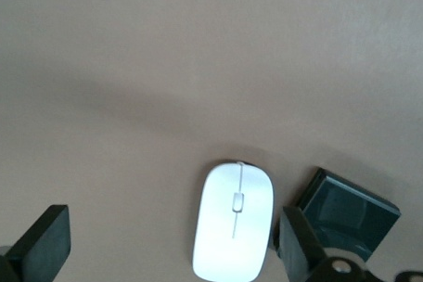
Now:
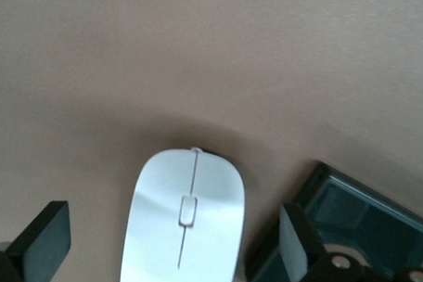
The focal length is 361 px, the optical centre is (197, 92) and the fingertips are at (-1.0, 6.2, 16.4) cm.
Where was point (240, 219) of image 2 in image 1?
[271, 207]
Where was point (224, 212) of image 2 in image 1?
[260, 202]
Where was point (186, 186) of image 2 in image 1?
[236, 187]
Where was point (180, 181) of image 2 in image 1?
[232, 183]
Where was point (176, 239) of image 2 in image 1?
[231, 220]
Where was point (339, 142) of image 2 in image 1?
[332, 154]
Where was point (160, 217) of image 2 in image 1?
[221, 206]
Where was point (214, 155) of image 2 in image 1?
[252, 166]
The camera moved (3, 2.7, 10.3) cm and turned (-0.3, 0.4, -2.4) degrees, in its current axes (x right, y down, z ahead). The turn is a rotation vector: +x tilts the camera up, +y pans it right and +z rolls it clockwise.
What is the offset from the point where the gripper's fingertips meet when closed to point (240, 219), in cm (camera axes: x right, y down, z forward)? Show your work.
Match in image 1: (271, 207)
Lens distortion: small
With the camera's turn undone = (271, 207) rotated by (0.3, -0.4, 2.4) degrees = (263, 208)
Disparity in x = 263 - 240 = 23 px
Pixels from centre = 263 - 197 = 66 px
Depth = (focal length * move right - pixels from centre * move ahead) / disparity = (361 * 3 - 66 * 10.3) / 23 = (1083 - 679.8) / 23 = 403.2 / 23 = 17.5 cm
Right of the camera = (x - centre x) * depth / focal length = (240 - 197) * 17.5 / 361 = 2.1 cm
Down from the camera = (y - centre y) * depth / focal length = (219 - 92) * 17.5 / 361 = 6.2 cm
Offset = (right, down, depth) - fingertips = (2.1, 6.2, 17.5) - (-1.0, 6.2, 16.4) = (3.1, 0.0, 1.1) cm
Between the fingers? maybe
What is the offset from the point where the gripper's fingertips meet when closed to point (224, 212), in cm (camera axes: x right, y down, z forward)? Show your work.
Match in image 1: (260, 202)
Lens distortion: small
With the camera's turn undone = (260, 202) rotated by (0.3, -0.4, 2.4) degrees = (253, 202)
Disparity in x = 253 - 224 = 29 px
Pixels from centre = 253 - 197 = 56 px
Depth = (focal length * move right - pixels from centre * move ahead) / disparity = (361 * 3 - 56 * 10.3) / 29 = (1083 - 576.8) / 29 = 506.2 / 29 = 17.5 cm
Right of the camera = (x - centre x) * depth / focal length = (224 - 197) * 17.5 / 361 = 1.3 cm
Down from the camera = (y - centre y) * depth / focal length = (212 - 92) * 17.5 / 361 = 5.8 cm
Offset = (right, down, depth) - fingertips = (1.3, 5.8, 17.5) - (-1.0, 6.2, 16.4) = (2.3, -0.4, 1.1) cm
Between the fingers? maybe
